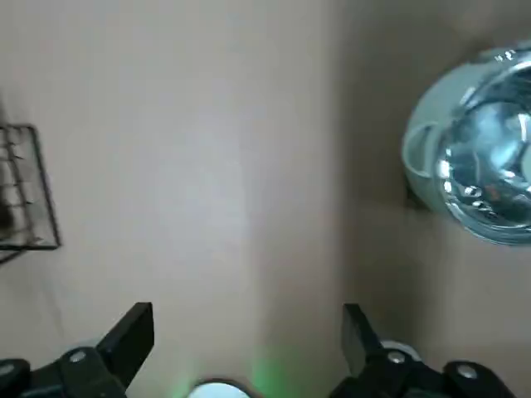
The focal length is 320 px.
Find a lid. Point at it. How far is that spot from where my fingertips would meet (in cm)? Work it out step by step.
Where the fingertips would meet: at (249, 308), depth ≈ 15.6 cm
Lid: at (484, 152), depth ≈ 48.4 cm
Ahead = object depth - fingertip depth = 48.4 - 15.6 = 32.8 cm
Right of the fingertips ≈ 33.8 cm
Down from the fingertips ≈ -12.8 cm
Distance = √(ahead² + right² + down²) = √(32.8² + 33.8² + (-12.8)²) = 48.8 cm
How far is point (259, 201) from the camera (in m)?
0.559
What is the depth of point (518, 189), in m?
0.475
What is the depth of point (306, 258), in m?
0.581
